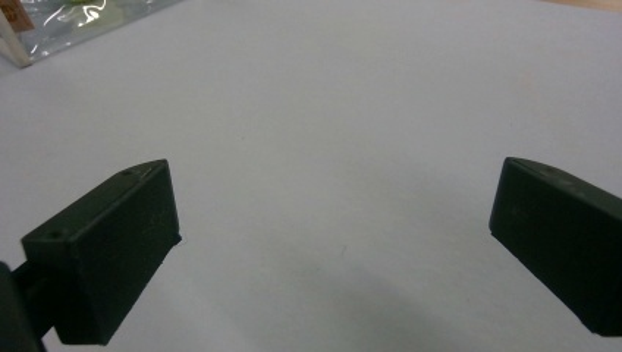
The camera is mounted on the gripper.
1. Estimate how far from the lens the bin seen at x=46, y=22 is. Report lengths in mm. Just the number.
351
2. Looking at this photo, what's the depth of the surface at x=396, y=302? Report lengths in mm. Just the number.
135
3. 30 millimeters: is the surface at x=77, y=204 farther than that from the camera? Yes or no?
yes
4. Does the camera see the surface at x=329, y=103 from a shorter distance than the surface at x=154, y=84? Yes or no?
yes
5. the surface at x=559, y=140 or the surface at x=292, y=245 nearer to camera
surface at x=292, y=245
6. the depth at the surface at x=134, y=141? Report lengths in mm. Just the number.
216
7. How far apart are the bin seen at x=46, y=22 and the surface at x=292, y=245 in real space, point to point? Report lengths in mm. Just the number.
400
